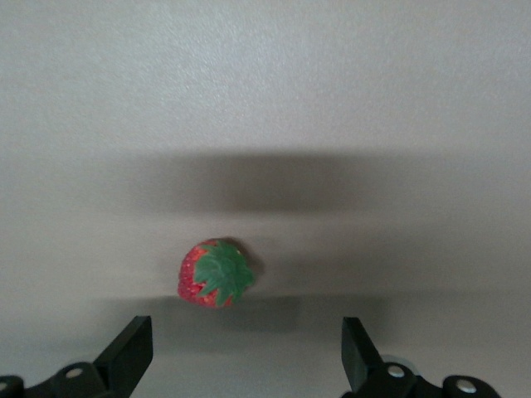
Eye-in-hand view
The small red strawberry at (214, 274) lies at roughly 14.3 cm from the camera.
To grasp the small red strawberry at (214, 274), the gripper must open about 3.4 cm.
